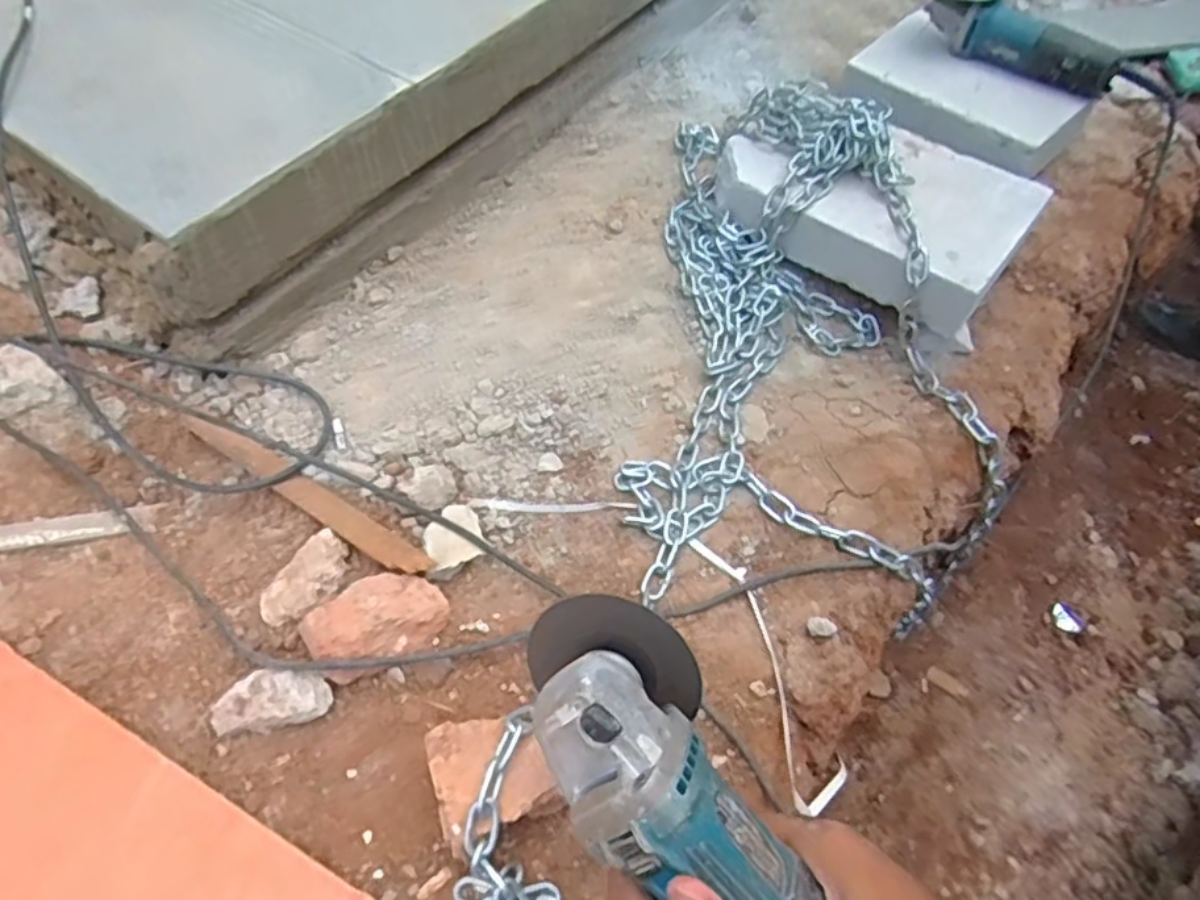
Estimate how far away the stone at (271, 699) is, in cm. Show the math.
Edges: (209, 713), (331, 687)
True span ≈ 9.8 cm
Span in the image = sqrt((331 - 209)^2 + (713 - 687)^2) = 125 px
Focal length ≈ 750 px
Depth = focal length * true span / span in the image = 750 * 9.8 / 125 = 58.8 cm
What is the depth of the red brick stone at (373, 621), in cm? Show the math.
Edges: (298, 623), (450, 614)
True span ≈ 12.5 cm
Span in the image = sqrt((450 - 298)^2 + (623 - 614)^2) = 152 px
Depth = focal length * true span / span in the image = 750 * 12.5 / 152 = 61.7 cm
